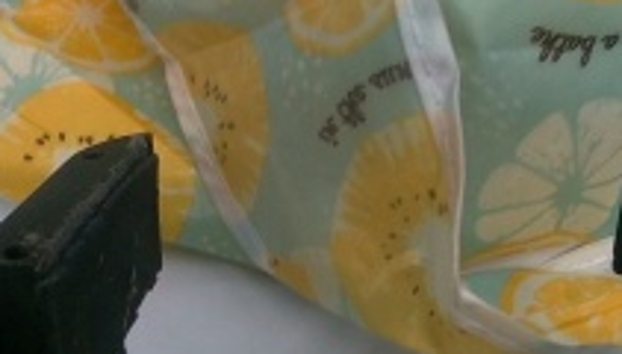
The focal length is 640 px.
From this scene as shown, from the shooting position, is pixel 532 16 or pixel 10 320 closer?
pixel 10 320

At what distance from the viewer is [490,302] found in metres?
0.13

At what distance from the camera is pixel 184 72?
0.14 metres

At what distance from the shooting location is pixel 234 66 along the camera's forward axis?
132 millimetres

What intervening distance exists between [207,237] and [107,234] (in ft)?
0.21

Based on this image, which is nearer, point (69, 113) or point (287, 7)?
point (287, 7)

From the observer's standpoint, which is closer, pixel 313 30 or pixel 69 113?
pixel 313 30

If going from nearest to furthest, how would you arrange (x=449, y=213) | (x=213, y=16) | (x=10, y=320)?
(x=10, y=320), (x=449, y=213), (x=213, y=16)

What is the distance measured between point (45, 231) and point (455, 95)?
0.06 meters

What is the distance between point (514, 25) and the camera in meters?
0.11

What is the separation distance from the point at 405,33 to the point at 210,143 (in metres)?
0.06

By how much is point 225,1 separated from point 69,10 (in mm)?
67

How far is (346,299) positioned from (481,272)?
0.04m

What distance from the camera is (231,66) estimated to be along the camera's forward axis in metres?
0.13

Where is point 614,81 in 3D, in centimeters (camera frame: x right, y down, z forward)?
(5.6, -1.8, 11.5)

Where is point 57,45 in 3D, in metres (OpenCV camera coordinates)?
(-0.064, -0.033, 0.162)

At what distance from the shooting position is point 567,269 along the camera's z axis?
0.481ft

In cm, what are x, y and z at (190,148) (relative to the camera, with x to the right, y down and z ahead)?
(-2.7, -0.7, 14.5)

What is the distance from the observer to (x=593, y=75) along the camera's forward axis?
0.11 meters

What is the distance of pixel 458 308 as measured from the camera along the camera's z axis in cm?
9.6

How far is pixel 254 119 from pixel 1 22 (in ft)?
0.26

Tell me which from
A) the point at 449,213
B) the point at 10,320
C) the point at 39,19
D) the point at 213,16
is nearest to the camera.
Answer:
the point at 10,320

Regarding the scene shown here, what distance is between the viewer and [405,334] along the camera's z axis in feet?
0.36
